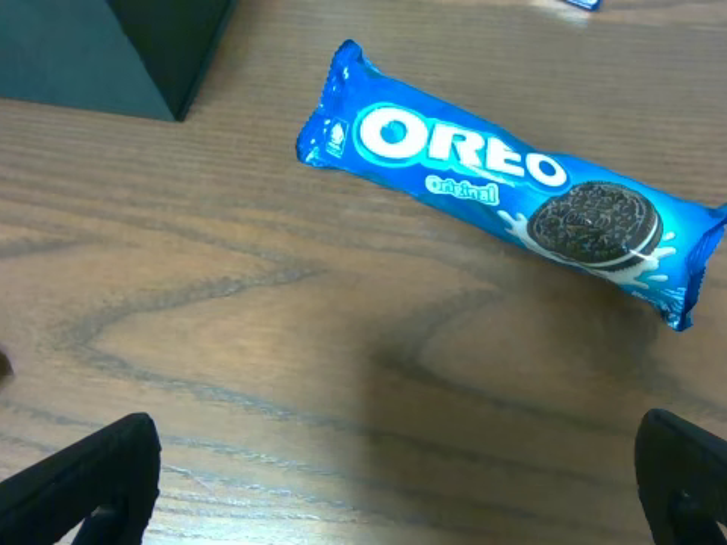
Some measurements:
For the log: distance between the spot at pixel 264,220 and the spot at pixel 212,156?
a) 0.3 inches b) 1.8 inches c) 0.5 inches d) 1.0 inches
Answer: b
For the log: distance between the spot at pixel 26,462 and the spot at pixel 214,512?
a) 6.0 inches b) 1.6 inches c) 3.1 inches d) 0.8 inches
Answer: c
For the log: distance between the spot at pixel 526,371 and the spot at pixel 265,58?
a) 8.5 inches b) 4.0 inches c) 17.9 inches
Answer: a
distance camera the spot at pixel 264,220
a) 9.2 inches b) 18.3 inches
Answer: a
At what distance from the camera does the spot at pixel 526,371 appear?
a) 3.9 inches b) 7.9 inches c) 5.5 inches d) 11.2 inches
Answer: b
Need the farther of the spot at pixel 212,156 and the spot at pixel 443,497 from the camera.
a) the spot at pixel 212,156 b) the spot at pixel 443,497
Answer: a
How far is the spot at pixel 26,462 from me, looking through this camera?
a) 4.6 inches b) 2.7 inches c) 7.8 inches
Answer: c
